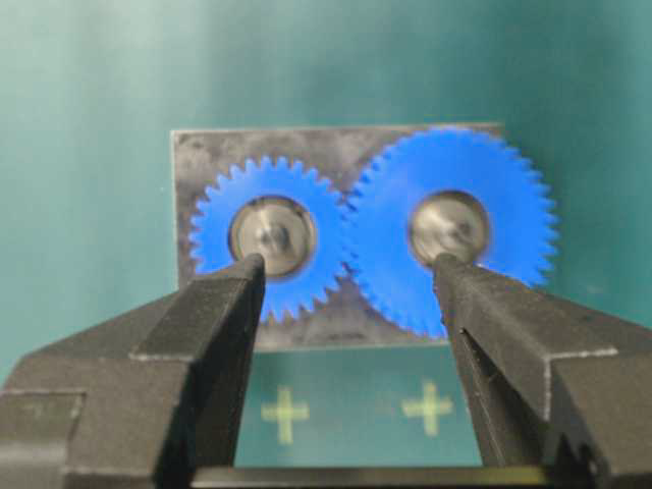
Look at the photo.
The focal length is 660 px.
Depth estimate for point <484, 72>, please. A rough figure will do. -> 33 cm
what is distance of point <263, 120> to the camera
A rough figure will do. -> 32 cm
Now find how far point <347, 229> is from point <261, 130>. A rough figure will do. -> 7 cm
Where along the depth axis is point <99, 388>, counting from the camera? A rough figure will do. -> 8 cm
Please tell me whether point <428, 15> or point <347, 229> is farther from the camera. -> point <428, 15>
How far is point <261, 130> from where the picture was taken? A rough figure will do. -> 30 cm
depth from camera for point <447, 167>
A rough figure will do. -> 27 cm
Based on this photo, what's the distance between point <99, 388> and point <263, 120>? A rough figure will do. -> 25 cm
